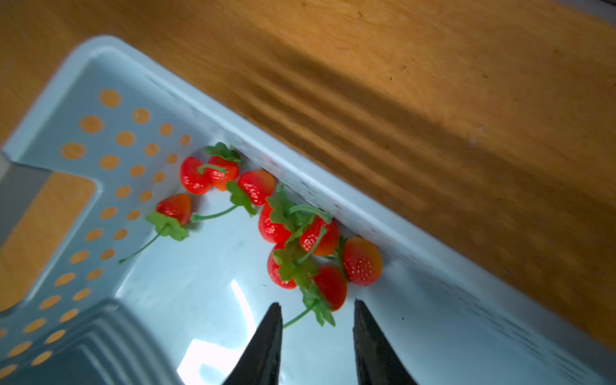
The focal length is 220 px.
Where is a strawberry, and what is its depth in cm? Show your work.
Pixel: (362, 261)
Opposite edges: (343, 267), (380, 254)
Apparent size = √((380 - 343)² + (267 - 254)²) = 39 px
Actual size ≈ 2.3 cm
Depth = focal length · actual size / apparent size = 220 · 2.3 / 39 = 13.0 cm
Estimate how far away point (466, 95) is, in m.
0.146
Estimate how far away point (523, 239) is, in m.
0.125
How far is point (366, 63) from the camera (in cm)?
16.1
